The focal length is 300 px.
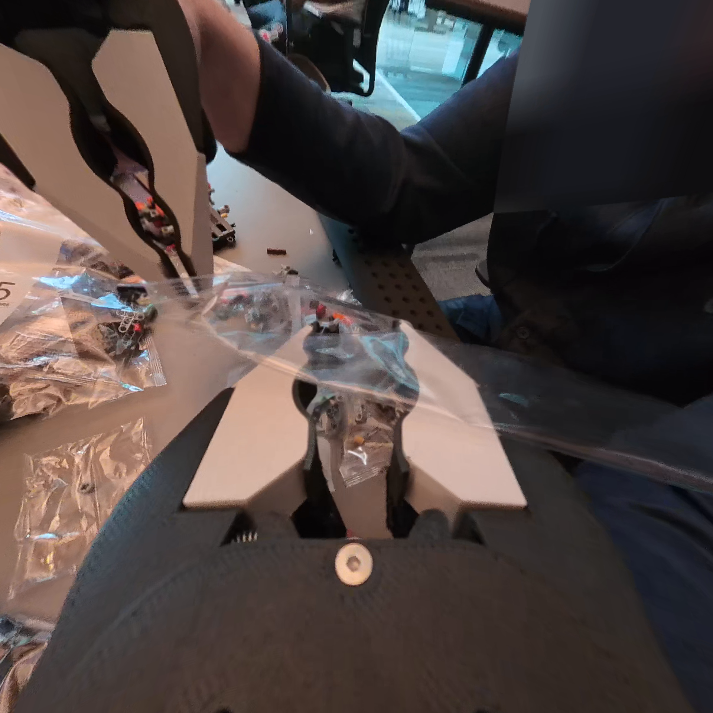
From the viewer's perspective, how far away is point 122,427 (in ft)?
0.790

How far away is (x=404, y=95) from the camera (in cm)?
309.0

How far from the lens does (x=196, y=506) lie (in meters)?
0.062

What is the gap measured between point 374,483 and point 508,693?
0.222 metres

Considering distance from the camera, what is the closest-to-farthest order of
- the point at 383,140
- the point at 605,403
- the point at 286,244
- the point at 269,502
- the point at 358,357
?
the point at 269,502 < the point at 358,357 < the point at 605,403 < the point at 383,140 < the point at 286,244

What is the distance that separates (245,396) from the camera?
89mm

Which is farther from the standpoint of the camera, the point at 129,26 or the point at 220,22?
the point at 220,22

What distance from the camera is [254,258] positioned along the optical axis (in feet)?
1.241

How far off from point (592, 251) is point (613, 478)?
192 mm

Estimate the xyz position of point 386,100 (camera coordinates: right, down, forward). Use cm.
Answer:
(29.6, -251.0, 292.8)

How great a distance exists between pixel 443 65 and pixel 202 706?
5106mm

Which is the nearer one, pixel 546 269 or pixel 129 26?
pixel 129 26

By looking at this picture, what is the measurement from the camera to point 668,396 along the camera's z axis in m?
0.251

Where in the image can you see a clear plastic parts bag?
[293, 320]

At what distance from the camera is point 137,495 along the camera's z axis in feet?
0.208

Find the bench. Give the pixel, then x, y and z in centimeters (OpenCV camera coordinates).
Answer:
(266, 216), at (-13.0, -20.3, 43.3)

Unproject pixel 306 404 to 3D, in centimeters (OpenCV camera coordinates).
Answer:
(-1.8, 1.7, 10.6)

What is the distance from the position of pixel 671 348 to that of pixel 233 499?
330mm

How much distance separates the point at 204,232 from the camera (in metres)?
0.137
